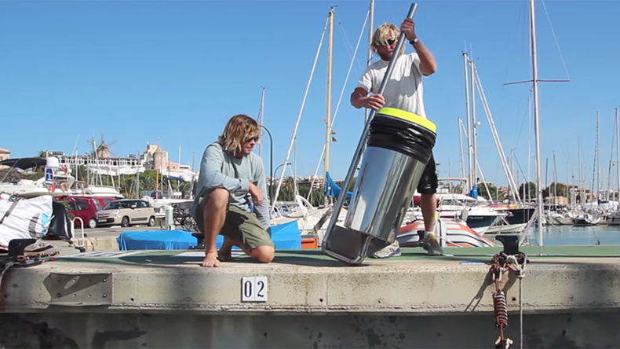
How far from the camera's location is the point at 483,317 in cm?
340

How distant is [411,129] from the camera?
11.0ft

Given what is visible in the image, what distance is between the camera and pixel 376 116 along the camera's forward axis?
3482 millimetres

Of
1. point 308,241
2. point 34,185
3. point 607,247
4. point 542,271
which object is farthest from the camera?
point 34,185

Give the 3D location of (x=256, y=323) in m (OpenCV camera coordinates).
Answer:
(-0.34, 0.95, 3.43)

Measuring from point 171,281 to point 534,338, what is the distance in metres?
2.31

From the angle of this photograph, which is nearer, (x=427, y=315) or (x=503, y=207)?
(x=427, y=315)

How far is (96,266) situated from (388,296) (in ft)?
6.26

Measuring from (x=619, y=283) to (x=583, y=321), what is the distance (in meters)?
0.36

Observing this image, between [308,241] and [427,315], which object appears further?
[308,241]

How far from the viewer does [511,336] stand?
134 inches

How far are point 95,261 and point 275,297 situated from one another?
5.11ft

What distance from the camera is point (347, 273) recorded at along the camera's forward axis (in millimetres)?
3178

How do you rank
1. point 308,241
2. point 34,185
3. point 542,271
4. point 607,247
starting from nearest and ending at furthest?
point 542,271, point 607,247, point 308,241, point 34,185

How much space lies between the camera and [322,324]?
135 inches

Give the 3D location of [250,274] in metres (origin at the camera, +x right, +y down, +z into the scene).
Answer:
(-0.36, 0.60, 3.23)

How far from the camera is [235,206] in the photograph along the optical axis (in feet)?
13.3

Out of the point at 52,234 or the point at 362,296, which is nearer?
the point at 362,296

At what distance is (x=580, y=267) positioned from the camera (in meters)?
3.16

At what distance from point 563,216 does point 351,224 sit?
55786mm

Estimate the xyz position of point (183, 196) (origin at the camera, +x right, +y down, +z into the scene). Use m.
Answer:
(-16.16, 2.85, 68.25)

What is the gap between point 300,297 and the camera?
3207 mm

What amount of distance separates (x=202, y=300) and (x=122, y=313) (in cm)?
57
